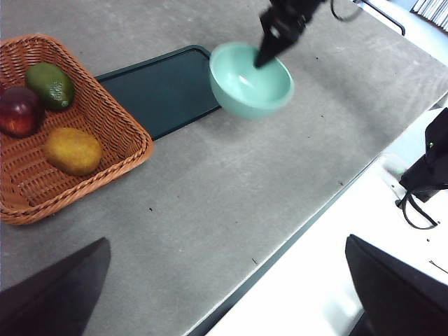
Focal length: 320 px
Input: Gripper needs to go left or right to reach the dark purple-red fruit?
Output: left
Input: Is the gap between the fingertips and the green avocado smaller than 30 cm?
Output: no
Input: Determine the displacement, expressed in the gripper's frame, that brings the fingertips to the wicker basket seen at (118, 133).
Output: 15.8 cm to the left / 4.1 cm down / 33.6 cm forward
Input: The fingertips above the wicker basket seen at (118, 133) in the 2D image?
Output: no
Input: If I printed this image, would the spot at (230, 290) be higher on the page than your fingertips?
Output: no
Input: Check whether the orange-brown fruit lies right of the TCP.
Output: no
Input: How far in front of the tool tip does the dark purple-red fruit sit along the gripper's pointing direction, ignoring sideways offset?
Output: around 30.5 cm
